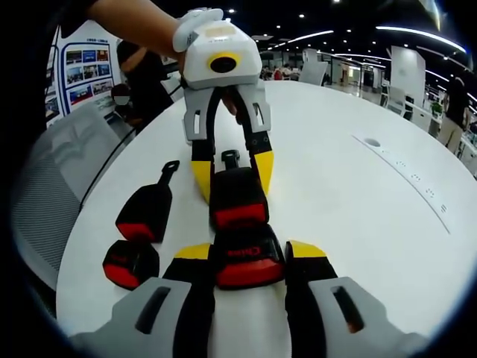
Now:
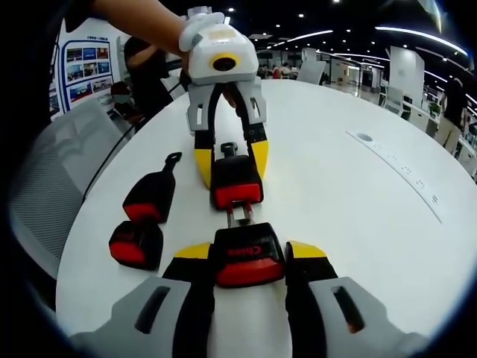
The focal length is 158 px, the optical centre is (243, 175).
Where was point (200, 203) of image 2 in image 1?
[199, 220]
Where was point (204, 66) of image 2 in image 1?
[201, 68]
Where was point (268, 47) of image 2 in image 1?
[269, 48]
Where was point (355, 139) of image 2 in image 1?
[361, 143]
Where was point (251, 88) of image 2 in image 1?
[254, 92]
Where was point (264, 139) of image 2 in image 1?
[269, 149]
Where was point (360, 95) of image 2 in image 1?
[361, 96]
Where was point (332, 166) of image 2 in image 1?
[341, 176]
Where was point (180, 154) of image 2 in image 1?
[178, 162]
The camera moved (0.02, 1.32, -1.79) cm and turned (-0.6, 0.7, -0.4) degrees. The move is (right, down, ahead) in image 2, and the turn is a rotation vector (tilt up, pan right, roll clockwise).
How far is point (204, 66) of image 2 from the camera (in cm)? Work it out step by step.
In image 1: (201, 68)
Lens distortion: too large to triangulate
Depth ≈ 12.2 cm
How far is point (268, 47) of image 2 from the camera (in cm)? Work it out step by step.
In image 1: (269, 48)
Lens distortion: too large to triangulate
Depth ≈ 454.2 cm
